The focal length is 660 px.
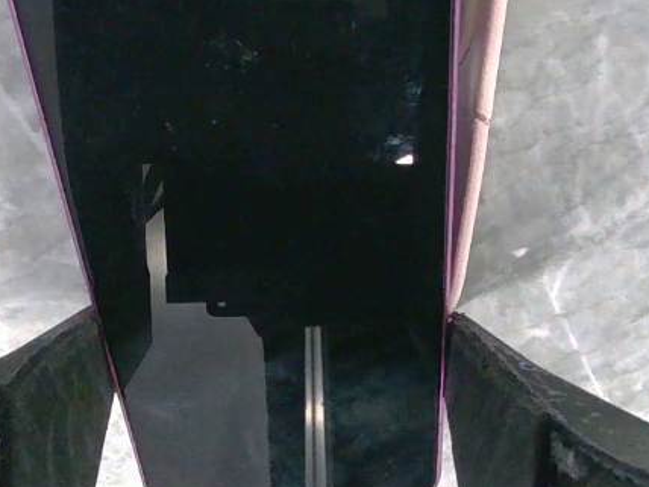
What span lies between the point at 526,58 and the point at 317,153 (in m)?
0.048

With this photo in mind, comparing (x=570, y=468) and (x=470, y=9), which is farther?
(x=470, y=9)

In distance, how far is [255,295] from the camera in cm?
12.9

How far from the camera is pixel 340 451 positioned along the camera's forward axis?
0.486ft

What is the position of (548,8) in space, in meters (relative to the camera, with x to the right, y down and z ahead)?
(0.043, -0.045, 0.126)

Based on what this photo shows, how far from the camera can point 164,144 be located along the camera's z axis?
11.6 centimetres

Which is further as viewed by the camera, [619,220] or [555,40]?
[619,220]

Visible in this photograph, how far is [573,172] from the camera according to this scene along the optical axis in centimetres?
14.3

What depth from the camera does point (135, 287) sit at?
0.419ft

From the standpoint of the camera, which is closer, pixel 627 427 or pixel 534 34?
pixel 627 427

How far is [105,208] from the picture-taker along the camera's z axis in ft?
0.395

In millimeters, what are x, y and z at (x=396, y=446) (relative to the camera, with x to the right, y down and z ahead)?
(16, 46, 149)

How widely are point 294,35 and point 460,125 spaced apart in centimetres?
4.2

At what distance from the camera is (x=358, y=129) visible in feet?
0.386

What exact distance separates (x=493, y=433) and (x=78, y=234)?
3.27 inches

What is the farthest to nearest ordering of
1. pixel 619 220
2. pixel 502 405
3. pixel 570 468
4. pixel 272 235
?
pixel 619 220, pixel 272 235, pixel 502 405, pixel 570 468

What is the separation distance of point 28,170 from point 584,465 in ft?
0.378

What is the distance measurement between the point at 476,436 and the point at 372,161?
0.053 m

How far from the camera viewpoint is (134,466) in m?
0.178

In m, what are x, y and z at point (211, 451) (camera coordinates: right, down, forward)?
(-0.025, 0.047, 0.146)

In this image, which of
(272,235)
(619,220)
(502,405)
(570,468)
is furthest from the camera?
(619,220)

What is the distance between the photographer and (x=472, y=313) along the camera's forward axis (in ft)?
0.523
